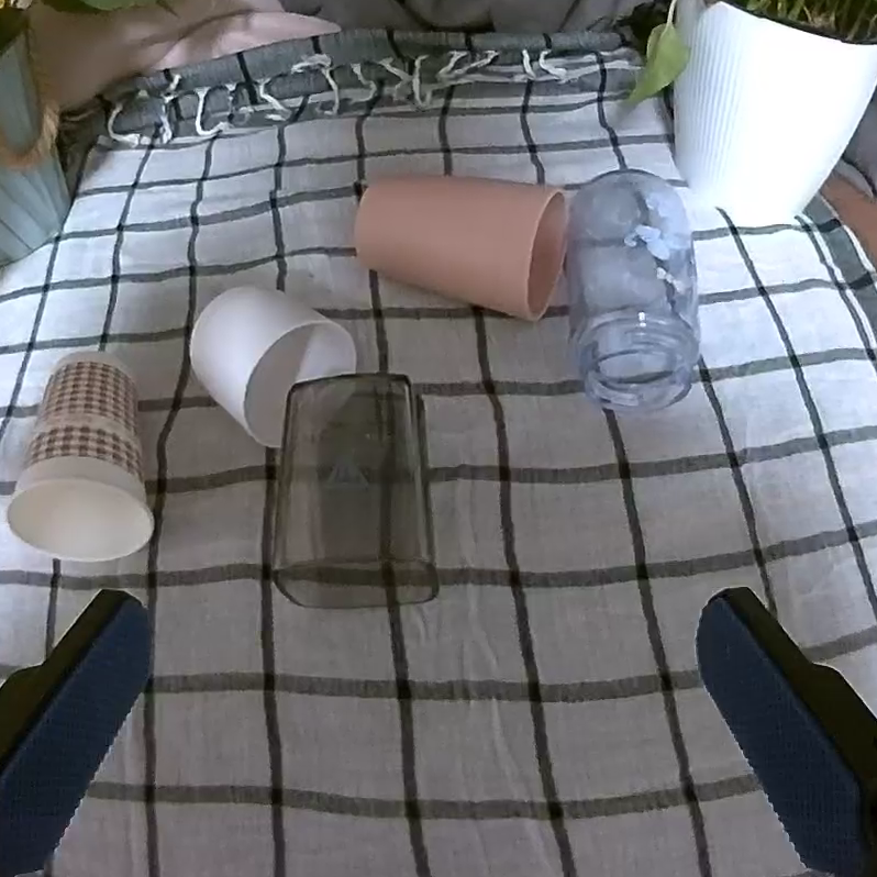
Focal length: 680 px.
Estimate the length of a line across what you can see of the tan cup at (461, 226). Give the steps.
Real size ≈ 6.5 cm
Opposite edges: (452, 295), (468, 177)
Size in the image = √((468 - 452)² + (295 - 177)²) = 119 px
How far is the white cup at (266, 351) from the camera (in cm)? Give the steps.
Real size ≈ 6.2 cm
Opposite edges: (217, 400), (310, 308)
Size in the image = √((310 - 217)² + (400 - 308)²) = 131 px
Depth = focal length · real size / size in the image = 680 · 6.2 / 131 = 32.2 cm
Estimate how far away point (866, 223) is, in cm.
41.5
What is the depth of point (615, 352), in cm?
32.4
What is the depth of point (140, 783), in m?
0.25
